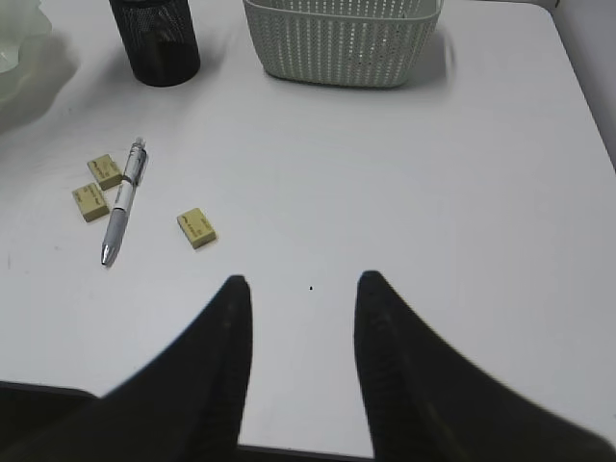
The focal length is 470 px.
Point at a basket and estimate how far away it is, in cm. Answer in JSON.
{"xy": [332, 42], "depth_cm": 46.3}
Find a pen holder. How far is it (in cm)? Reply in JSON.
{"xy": [157, 31], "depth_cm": 47.5}
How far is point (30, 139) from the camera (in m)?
0.464
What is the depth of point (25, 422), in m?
0.309
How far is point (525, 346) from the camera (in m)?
0.342
